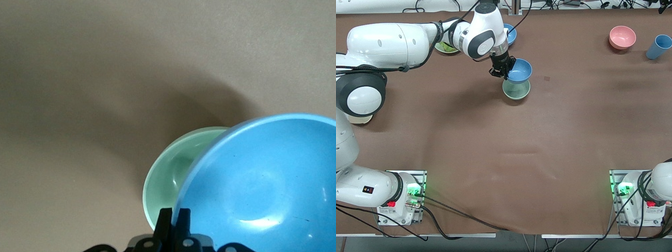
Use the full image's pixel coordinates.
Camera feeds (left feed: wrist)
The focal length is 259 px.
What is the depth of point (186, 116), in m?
0.263
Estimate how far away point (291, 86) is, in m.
0.259
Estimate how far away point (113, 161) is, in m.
0.275
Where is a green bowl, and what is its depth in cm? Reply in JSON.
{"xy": [175, 175], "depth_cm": 25.8}
